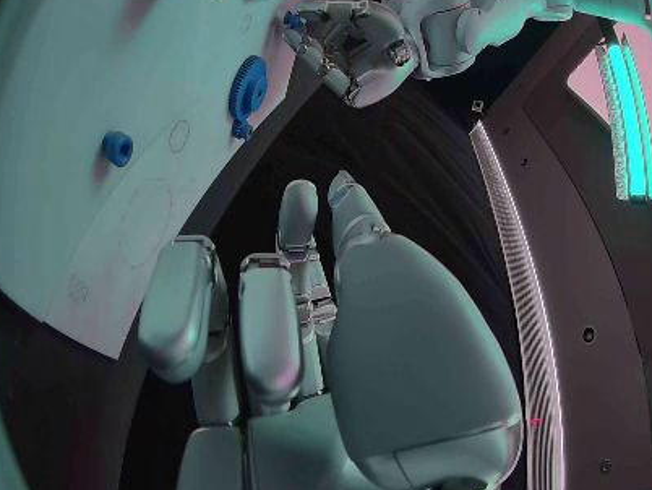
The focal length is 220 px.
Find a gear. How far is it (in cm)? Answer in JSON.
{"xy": [248, 86], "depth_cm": 18.8}
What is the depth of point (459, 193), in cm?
157.2
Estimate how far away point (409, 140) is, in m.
1.38
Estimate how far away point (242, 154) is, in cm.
30.3
